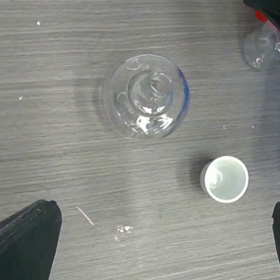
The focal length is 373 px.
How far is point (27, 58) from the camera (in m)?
0.34
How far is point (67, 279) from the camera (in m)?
0.35
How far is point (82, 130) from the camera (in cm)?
35.6
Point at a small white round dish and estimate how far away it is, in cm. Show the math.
Location: (224, 179)
Edge pixels: (224, 156), (224, 202)
Size in pixels = 202 − 156 = 46 px
True size ≈ 4.4 cm
Depth = focal length × true size / size in pixels = 373 × 4.4 / 46 = 35.7 cm
